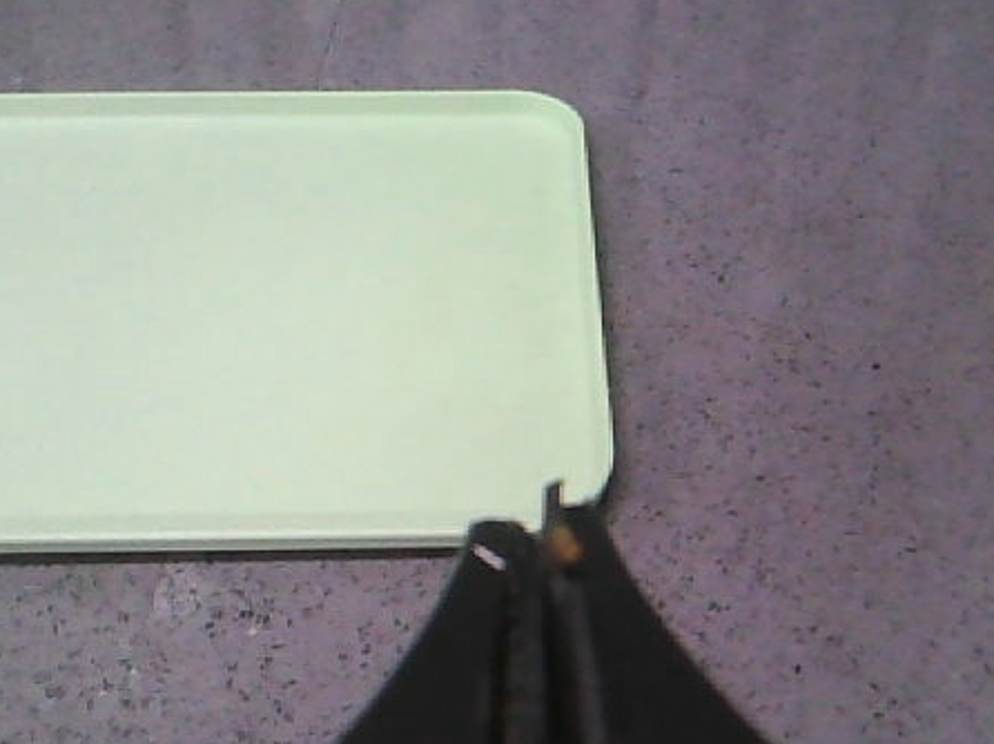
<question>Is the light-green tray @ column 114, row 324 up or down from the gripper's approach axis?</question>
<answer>down</answer>
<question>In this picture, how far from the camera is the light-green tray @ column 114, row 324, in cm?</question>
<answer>~41.2 cm</answer>
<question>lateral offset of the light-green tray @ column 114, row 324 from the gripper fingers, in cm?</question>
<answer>15.5 cm to the left</answer>
